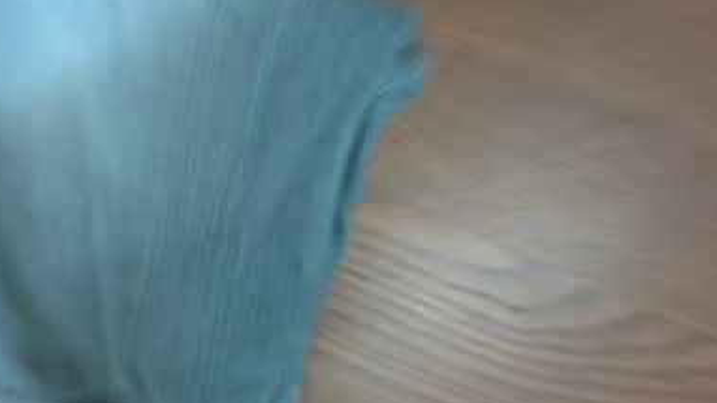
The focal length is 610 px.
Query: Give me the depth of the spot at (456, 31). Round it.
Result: Roughly 12 inches from the viewpoint.
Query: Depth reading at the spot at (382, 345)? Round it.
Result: Its depth is about 12 inches.
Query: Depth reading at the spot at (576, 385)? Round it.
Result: It's about 12 inches away.
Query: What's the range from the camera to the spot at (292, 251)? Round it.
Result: 12 inches.
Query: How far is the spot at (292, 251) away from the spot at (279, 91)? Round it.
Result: I'd say 3 inches.
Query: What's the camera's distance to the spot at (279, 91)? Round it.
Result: I'd say 12 inches.
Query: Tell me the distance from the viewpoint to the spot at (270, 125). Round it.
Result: 12 inches.
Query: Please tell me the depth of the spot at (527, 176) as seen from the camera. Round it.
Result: Close to 12 inches.
